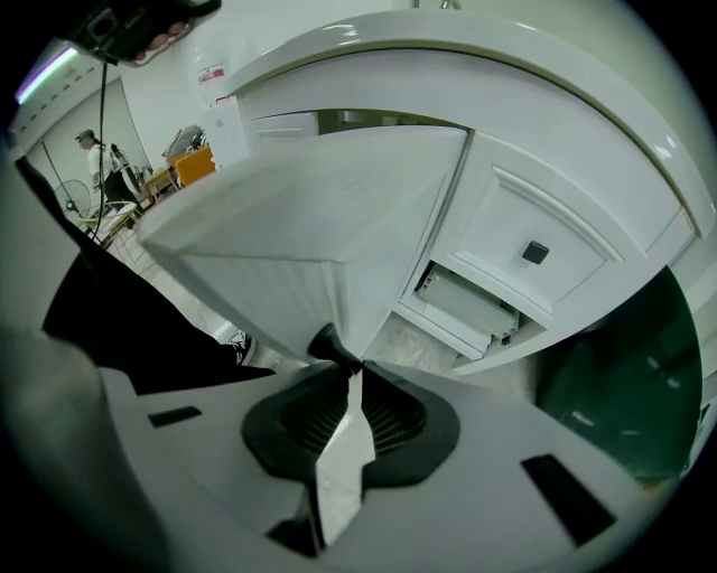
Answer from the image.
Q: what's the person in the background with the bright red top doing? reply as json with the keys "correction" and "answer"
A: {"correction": "the person's top is white, not red", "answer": "they're on their feet on the far side of the room"}
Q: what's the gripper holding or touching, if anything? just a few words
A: the black knob of a white cabinet door
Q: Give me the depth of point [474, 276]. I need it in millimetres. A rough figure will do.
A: 260 mm
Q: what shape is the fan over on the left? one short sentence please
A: the fan is round.
